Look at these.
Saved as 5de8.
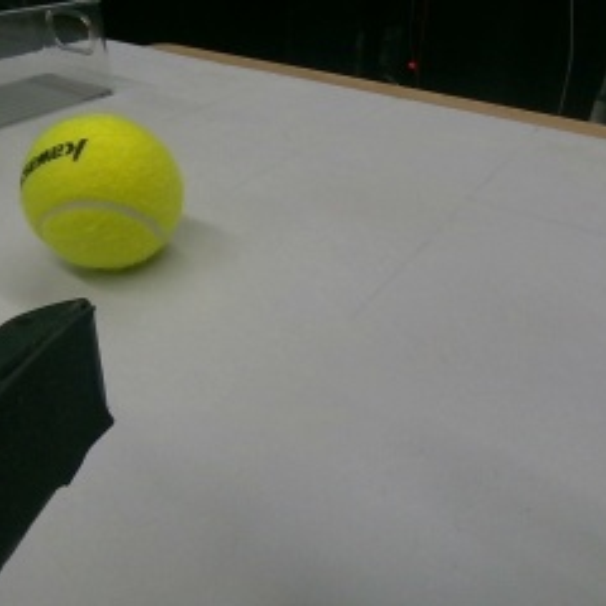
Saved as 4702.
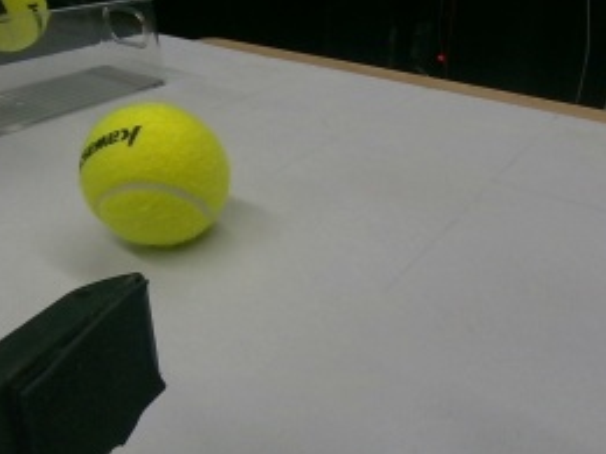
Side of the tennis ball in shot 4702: left.
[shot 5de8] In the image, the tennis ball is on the left.
